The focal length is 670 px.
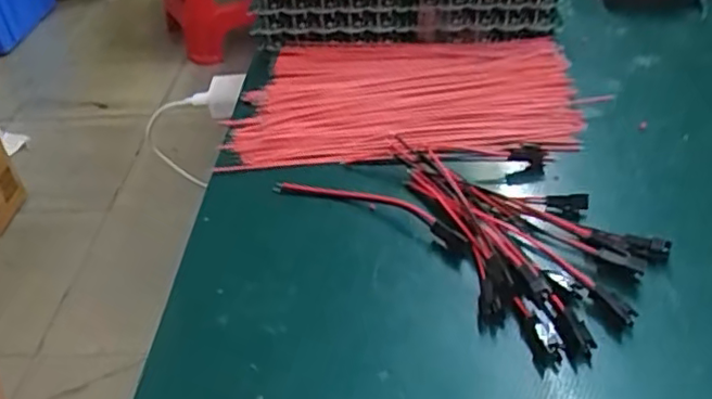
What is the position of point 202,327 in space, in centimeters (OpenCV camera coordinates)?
(-5.9, 5.0, 25.9)

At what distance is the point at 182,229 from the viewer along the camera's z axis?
1392mm

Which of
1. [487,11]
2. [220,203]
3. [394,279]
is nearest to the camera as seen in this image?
[394,279]

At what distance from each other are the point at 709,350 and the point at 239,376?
0.571 ft

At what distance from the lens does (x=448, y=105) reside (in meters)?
0.37

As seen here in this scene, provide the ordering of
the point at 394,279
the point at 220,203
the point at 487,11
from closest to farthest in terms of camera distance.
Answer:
the point at 394,279, the point at 220,203, the point at 487,11

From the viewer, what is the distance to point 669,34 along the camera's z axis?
0.46 meters

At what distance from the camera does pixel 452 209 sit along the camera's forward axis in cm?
30.0

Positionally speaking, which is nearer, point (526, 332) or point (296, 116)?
point (526, 332)

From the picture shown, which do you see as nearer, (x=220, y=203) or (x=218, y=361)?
(x=218, y=361)

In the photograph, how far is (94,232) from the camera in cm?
141.9

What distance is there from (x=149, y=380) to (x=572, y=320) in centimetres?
15.9

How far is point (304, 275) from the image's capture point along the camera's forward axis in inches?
11.16

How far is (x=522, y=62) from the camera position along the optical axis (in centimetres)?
40.9

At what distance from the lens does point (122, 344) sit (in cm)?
120.0

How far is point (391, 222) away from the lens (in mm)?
309

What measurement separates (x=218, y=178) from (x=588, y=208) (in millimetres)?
180

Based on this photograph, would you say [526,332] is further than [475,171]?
No

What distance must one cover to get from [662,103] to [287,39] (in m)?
0.23

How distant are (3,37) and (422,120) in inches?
77.03

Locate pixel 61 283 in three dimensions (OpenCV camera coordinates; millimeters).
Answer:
(-590, 168, 1339)

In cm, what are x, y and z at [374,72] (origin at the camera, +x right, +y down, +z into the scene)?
(1.1, -7.6, 40.1)

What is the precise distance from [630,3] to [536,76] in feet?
0.44
